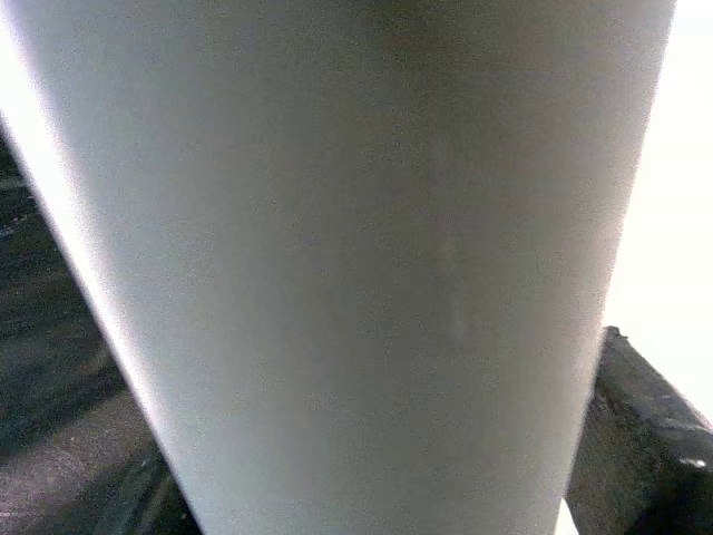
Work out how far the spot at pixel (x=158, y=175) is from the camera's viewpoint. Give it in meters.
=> roughly 0.040m
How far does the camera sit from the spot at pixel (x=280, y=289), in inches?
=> roughly 1.7in
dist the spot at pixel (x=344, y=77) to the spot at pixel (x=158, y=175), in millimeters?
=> roughly 19mm
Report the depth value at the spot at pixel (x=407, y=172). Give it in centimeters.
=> roughly 3.8cm
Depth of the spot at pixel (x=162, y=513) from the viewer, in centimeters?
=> roughly 6.5cm
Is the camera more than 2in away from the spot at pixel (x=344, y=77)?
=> no
